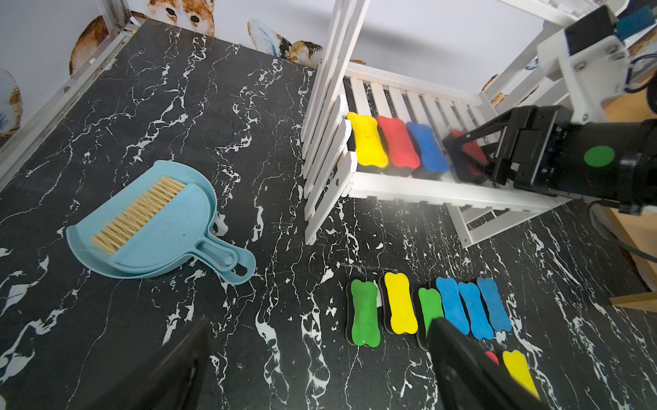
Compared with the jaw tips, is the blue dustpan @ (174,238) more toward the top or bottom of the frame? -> The blue dustpan @ (174,238) is closer to the top edge than the jaw tips.
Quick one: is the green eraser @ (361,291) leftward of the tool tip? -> no
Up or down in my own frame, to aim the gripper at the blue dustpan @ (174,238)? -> Shift down.
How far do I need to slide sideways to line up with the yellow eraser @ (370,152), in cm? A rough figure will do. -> Close to 5 centimeters to the right.
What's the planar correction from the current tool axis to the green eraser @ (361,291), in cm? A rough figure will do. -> Go 5 centimeters to the right and 15 centimeters down.
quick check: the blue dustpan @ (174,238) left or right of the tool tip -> That's left.
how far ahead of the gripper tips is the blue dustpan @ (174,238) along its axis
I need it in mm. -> About 158 millimeters.
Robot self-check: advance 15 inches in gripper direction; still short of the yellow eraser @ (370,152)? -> no
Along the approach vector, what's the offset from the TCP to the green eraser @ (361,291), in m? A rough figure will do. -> Looks like 0.15 meters.
